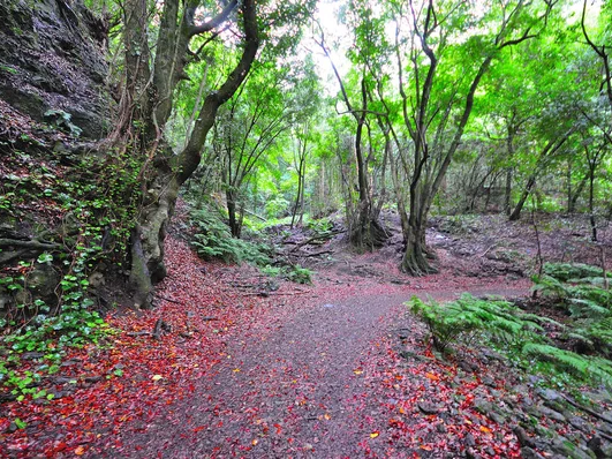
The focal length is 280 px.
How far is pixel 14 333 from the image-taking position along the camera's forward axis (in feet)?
10.6

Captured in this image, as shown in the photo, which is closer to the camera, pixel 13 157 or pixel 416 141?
pixel 13 157

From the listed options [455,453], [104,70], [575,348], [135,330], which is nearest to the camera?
[455,453]

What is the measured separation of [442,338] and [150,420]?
4.27 meters

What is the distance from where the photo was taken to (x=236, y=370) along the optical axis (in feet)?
12.9

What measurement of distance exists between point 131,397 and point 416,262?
11.9 m

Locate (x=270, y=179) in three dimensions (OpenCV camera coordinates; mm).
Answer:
(-3084, -4294, 23553)

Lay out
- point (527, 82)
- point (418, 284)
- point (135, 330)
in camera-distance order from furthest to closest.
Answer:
1. point (527, 82)
2. point (418, 284)
3. point (135, 330)

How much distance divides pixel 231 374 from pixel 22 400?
6.94ft

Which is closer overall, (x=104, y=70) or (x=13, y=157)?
(x=13, y=157)

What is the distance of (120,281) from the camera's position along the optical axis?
5.15 meters

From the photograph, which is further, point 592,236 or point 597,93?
point 592,236

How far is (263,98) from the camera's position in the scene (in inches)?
522

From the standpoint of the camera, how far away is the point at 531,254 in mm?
13484

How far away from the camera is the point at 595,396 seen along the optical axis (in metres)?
4.31

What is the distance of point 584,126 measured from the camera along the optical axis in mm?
8497

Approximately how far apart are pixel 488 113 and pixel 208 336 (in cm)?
1828

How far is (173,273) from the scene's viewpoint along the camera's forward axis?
719 centimetres

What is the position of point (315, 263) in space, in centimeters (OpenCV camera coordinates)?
(45, 171, 1386)

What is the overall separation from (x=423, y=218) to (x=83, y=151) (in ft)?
39.1

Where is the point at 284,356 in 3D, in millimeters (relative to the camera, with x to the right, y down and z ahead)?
(-356, 2043, 4416)

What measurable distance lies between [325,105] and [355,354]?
1620 cm

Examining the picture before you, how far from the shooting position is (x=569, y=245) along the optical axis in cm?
1282
